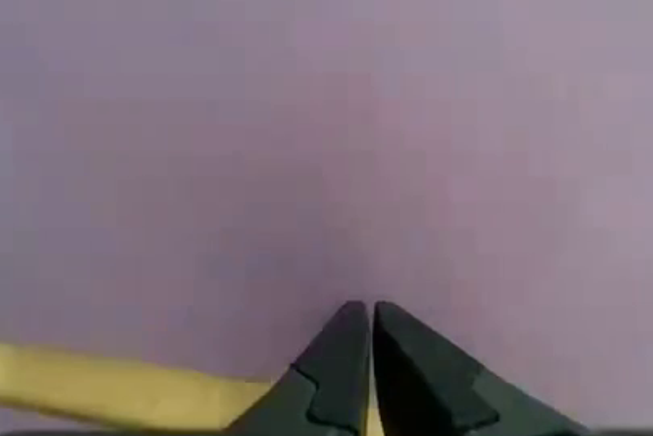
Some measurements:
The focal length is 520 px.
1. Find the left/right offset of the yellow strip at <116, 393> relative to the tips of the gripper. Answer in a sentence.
The horizontal offset in the image from the tool tip to the yellow strip at <116, 393> is 5.3cm left.
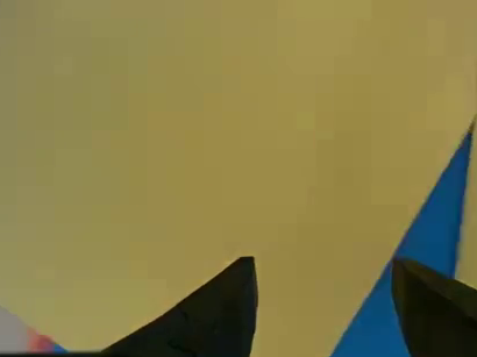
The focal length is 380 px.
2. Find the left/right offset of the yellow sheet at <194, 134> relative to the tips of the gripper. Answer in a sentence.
The horizontal offset in the image from the tool tip to the yellow sheet at <194, 134> is 6.1cm left.
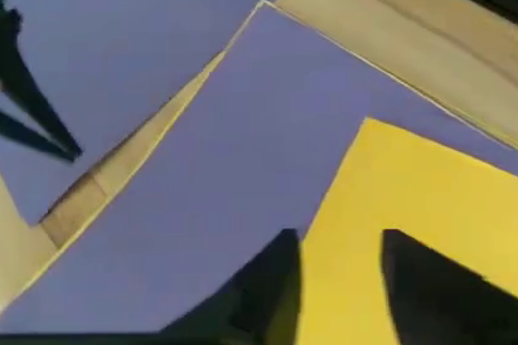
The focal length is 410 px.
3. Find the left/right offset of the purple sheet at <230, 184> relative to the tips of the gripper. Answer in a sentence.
The horizontal offset in the image from the tool tip to the purple sheet at <230, 184> is 7.0cm left.
